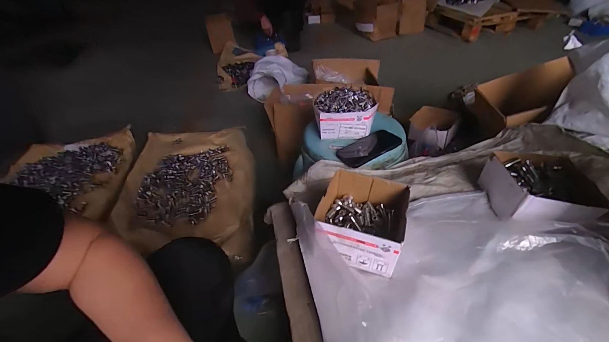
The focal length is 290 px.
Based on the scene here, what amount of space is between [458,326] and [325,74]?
52.51 inches

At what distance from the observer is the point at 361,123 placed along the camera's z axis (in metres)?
0.755

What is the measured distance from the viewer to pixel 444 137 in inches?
39.47

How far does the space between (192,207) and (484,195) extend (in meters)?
0.930

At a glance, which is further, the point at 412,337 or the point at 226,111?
the point at 226,111

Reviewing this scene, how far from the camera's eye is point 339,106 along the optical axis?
30.14 inches

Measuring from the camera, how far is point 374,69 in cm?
147.7

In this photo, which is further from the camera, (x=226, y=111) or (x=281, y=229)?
(x=226, y=111)

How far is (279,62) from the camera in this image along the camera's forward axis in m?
1.697

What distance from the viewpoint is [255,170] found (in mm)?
1206

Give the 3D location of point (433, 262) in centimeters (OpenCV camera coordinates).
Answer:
(19.8, 14.0, 44.9)

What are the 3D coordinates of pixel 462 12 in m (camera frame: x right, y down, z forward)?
(1.262, -1.268, 2.334)

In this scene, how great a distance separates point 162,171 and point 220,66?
1434 mm

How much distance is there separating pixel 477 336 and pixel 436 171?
37.4cm

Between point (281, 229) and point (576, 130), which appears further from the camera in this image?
point (576, 130)

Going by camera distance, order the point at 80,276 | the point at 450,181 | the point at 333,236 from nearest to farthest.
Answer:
the point at 80,276 → the point at 333,236 → the point at 450,181

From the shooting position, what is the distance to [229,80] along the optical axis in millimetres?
2127

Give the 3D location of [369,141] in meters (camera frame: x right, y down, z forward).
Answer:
(0.176, -0.080, 0.796)

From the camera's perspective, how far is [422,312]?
39.3 cm

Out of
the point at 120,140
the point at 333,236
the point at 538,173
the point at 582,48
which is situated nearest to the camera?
the point at 333,236

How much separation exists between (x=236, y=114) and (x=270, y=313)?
158.2 cm

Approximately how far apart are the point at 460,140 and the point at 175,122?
1888 millimetres

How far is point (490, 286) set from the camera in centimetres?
41.8
